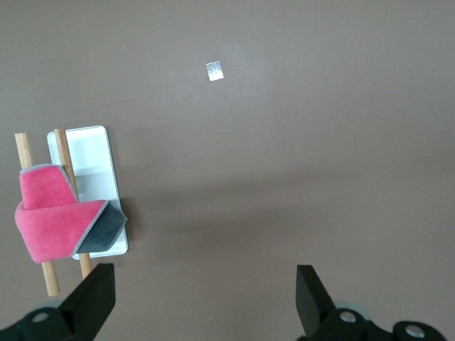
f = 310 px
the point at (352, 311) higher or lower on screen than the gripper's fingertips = lower
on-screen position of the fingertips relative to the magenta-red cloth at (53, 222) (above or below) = below
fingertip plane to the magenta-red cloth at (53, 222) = 0.266 metres
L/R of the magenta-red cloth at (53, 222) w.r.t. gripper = left
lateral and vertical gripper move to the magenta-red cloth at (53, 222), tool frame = 0.236 metres left and 0.059 metres down
